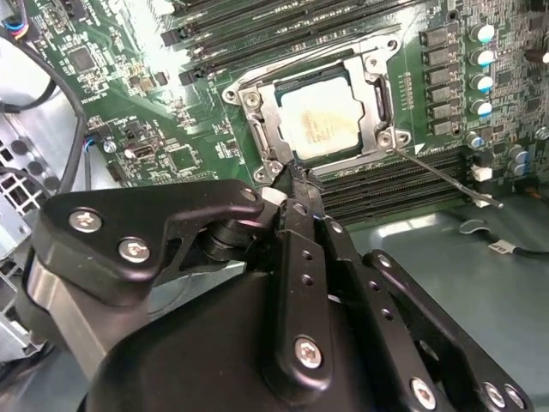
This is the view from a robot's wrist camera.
Estimate the camera's range to point column 346, row 257. In metres, please. Digits only. Answer: 0.106
Is point column 197, row 75 nearer to the point the photo was taken from than point column 21, row 75? Answer: yes
From where this photo was taken, how far away is point column 424, row 72? In metres, please. Digits only. Answer: 0.190
Which one is closer up, point column 147, row 136 or point column 222, row 220? Answer: point column 222, row 220
How far is it from point column 147, row 136 over to point column 197, row 75? In metres, please. Digits only. Answer: 0.057
Depth estimate for point column 304, row 187, please. In metres, please. Digits only. Answer: 0.145
Can you estimate how far point column 346, row 257 is from point column 222, row 220? In metres, please. Digits only. Answer: 0.040
